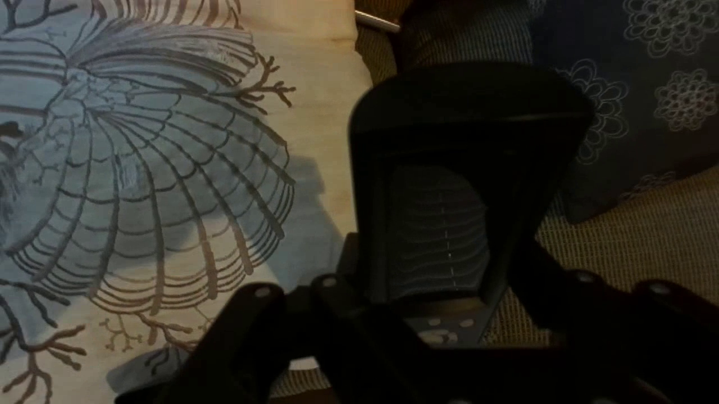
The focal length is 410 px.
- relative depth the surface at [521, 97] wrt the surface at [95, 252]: -159 mm
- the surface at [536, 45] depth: 423 mm
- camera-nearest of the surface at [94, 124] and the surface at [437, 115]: the surface at [437, 115]
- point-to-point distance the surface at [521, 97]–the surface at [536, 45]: 385 mm
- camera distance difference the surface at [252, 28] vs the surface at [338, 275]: 222 mm
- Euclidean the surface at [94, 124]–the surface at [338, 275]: 229 mm
